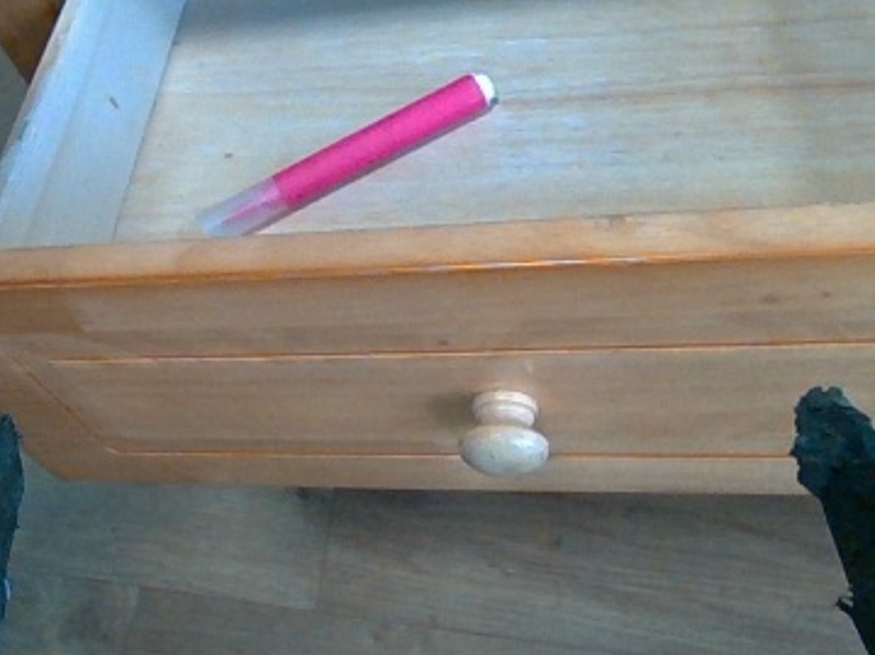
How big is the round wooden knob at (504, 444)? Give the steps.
Actual size ≈ 2.4 cm
Edges: (504, 390), (504, 476)
Size in pixels = 476 - 390 = 86 px
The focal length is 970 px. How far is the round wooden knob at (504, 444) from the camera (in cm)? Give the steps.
Distance = focal length × actual size / size in pixels = 970 × 2.4 / 86 = 27.1 cm
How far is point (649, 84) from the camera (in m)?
0.39
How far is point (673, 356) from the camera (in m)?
0.25
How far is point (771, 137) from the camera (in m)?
0.36
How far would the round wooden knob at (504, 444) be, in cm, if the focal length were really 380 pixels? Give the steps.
Distance = focal length × actual size / size in pixels = 380 × 2.4 / 86 = 10.6 cm
